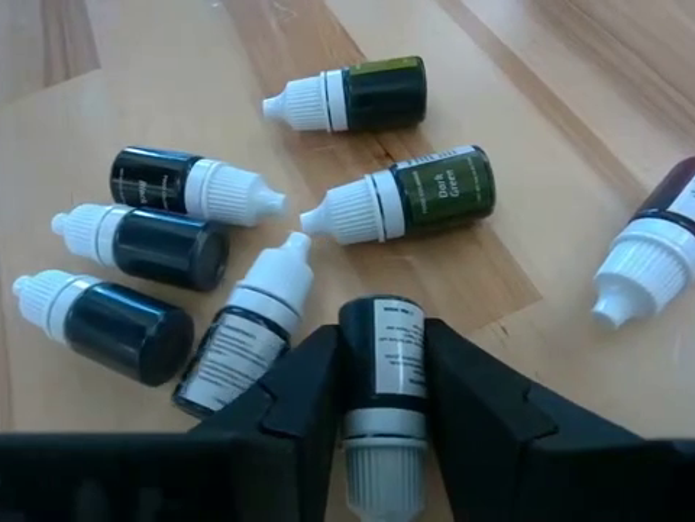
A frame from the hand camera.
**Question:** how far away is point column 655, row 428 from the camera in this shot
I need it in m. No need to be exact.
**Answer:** about 0.07 m

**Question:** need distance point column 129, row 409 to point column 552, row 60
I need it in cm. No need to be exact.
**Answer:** about 11 cm

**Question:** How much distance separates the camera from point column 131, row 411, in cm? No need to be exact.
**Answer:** about 8 cm

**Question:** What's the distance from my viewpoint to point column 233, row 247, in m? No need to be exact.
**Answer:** about 0.10 m

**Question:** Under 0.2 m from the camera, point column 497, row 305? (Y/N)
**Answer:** Y

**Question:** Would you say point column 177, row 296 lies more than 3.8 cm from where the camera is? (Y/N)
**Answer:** Y

